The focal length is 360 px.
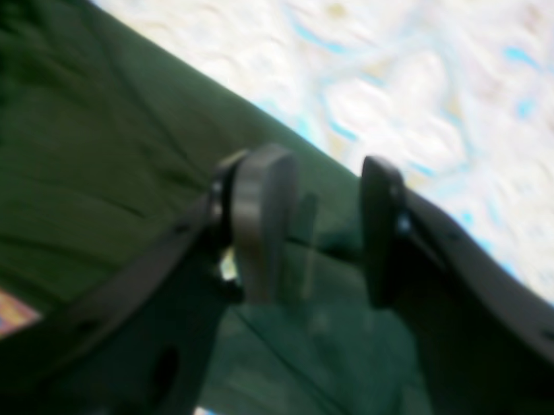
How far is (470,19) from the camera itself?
0.613 ft

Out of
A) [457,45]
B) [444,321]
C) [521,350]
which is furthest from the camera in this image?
[457,45]

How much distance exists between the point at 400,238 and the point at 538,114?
16.8 centimetres

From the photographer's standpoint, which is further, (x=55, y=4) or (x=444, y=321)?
(x=55, y=4)

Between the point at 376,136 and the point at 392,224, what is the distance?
0.398 feet

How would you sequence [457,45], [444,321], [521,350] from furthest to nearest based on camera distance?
[457,45]
[444,321]
[521,350]

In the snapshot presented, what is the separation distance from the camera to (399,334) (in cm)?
20.2

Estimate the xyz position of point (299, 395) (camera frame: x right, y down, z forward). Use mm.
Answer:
(13, 108, 209)

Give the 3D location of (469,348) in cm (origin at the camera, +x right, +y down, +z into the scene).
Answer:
(3.5, 2.6, 6.3)

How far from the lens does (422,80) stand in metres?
0.192

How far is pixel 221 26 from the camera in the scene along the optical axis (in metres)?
0.198

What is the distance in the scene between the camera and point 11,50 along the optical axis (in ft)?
0.667

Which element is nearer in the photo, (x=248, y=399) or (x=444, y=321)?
(x=444, y=321)

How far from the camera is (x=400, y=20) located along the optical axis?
7.47 inches

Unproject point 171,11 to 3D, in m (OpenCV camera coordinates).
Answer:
(-0.056, -0.106, 0.199)

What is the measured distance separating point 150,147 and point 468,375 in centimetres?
18.5

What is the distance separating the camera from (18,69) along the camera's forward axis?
20.4cm

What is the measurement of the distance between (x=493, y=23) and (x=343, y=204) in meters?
0.131

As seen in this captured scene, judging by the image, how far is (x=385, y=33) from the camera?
191 millimetres

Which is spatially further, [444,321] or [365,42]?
[365,42]

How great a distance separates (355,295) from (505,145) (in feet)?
0.394

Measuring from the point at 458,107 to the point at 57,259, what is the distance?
23.7cm

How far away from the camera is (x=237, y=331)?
209 millimetres
